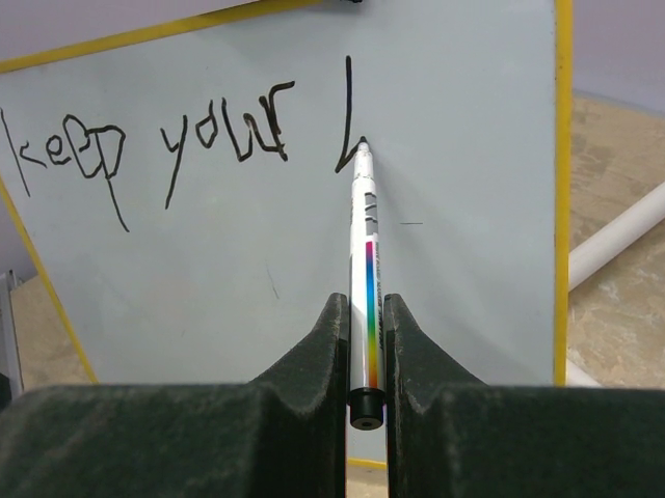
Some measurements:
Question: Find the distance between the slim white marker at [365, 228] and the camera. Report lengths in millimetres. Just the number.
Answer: 166

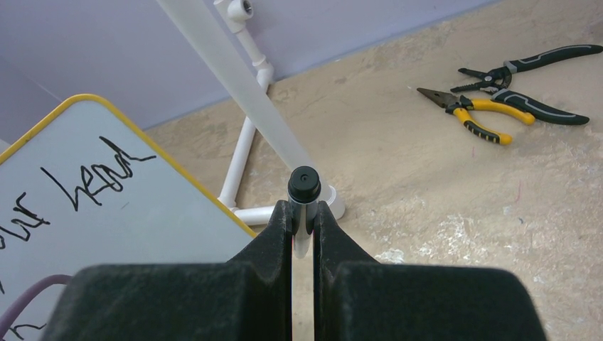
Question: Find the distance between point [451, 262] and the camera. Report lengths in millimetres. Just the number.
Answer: 331

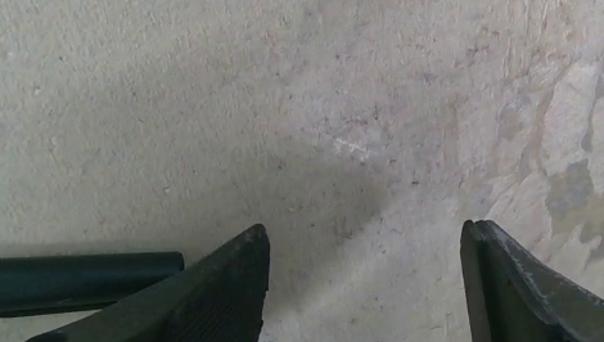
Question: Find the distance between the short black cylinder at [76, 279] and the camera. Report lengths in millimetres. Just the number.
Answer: 140

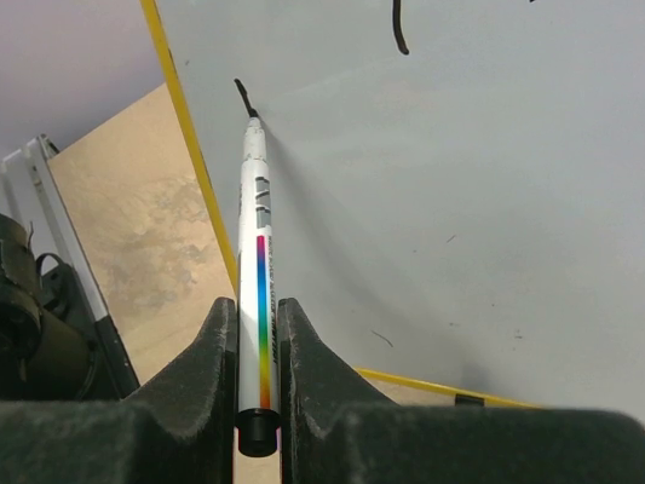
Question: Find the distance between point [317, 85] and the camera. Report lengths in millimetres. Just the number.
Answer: 201

